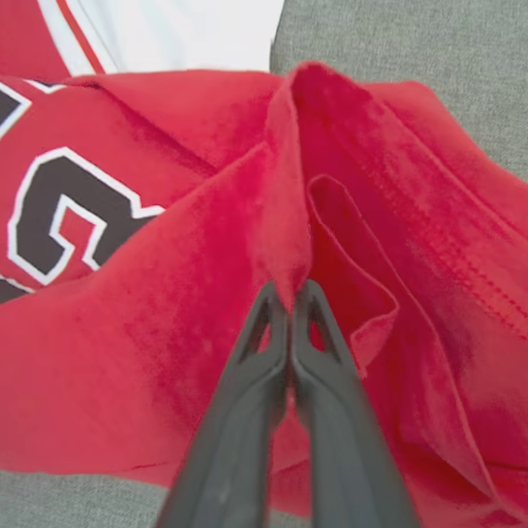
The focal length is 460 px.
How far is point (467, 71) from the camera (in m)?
0.168
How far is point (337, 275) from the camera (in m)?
0.124
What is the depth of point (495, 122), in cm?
16.2
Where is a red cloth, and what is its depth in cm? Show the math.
Position in the image: (316, 174)
Endpoints: (143, 480), (221, 73)
Size in the image = sqrt((221 - 143)**2 + (480 - 73)**2) = 414 px
Physical size ~ 12.5 cm
Depth = focal length * physical size / size in the image = 460 * 12.5 / 414 = 13.9 cm
